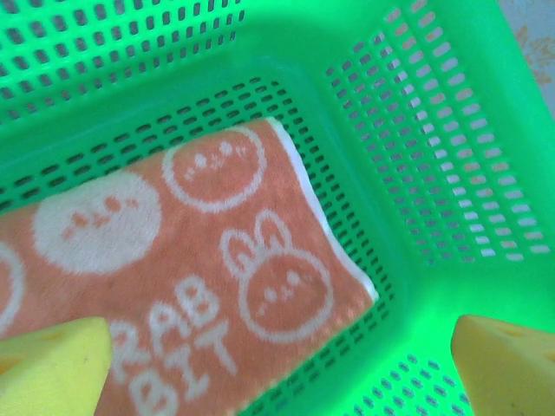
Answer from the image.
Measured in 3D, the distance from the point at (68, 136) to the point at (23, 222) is 4 cm.
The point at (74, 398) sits 8 cm from the camera.
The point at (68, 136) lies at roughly 16 cm from the camera.
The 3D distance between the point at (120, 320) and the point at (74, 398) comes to 7 cm.
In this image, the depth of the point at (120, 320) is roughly 15 cm.
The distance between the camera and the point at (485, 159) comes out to 15 cm.
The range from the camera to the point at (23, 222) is 14 cm.
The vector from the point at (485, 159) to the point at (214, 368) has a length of 16 cm.
